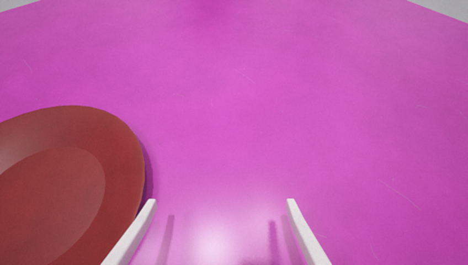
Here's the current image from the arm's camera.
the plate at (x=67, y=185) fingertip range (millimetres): 172
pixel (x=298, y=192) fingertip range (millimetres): 94
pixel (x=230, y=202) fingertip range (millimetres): 50
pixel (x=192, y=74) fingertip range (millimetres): 212
